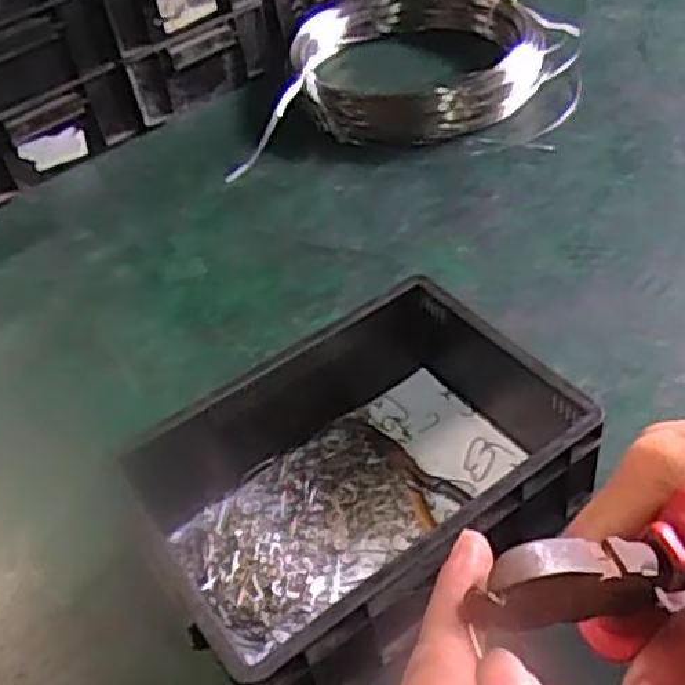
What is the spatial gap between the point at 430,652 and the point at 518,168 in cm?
101.2

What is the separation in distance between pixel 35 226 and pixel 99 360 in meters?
0.345

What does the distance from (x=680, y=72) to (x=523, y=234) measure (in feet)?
1.563

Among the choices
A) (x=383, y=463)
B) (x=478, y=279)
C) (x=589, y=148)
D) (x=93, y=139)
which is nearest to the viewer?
(x=383, y=463)

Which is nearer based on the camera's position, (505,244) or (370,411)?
(370,411)

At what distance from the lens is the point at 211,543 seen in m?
0.773

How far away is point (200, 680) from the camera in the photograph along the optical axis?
69.6 centimetres

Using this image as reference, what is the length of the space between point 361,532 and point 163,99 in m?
0.823

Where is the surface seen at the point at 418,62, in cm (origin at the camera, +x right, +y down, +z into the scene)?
(12.5, -45.6, 141.5)

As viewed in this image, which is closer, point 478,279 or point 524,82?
point 478,279

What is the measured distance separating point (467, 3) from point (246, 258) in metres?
0.637

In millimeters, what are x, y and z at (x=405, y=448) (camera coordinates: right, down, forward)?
(61, 99, 827)

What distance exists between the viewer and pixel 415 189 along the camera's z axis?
116.0cm

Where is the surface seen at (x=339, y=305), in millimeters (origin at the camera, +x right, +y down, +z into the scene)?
(-1, -43, 1009)

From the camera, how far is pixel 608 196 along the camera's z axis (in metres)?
1.080

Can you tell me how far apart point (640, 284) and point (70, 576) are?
2.135ft

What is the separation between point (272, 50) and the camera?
1.435 m

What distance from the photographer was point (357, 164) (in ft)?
3.958

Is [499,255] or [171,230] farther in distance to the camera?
[171,230]

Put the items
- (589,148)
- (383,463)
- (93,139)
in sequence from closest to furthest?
(383,463), (589,148), (93,139)

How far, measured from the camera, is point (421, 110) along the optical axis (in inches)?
47.75

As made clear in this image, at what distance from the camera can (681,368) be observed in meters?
0.853

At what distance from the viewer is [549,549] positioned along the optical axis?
205mm
